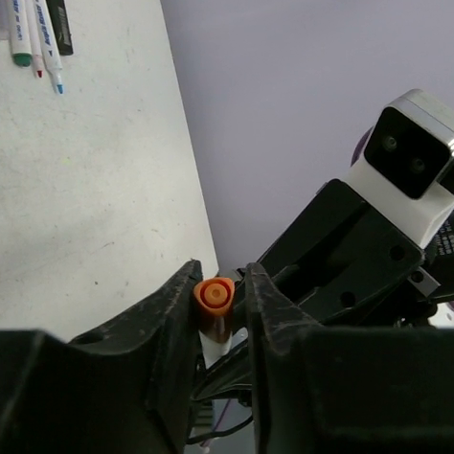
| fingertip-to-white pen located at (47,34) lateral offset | 163 mm to the left |
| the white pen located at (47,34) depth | 327 mm |
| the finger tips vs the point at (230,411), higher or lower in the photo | higher |
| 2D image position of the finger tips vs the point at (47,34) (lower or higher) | lower |
